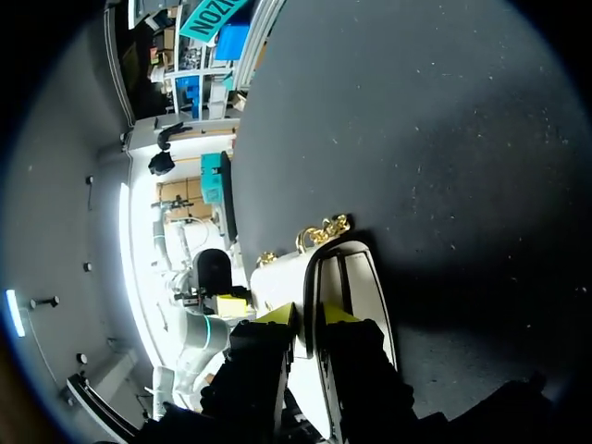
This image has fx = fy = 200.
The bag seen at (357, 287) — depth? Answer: 11.3 cm
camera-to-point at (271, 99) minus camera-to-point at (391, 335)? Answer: 14.0 cm
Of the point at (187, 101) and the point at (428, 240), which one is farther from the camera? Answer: the point at (187, 101)
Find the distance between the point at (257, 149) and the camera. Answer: 32.9 cm
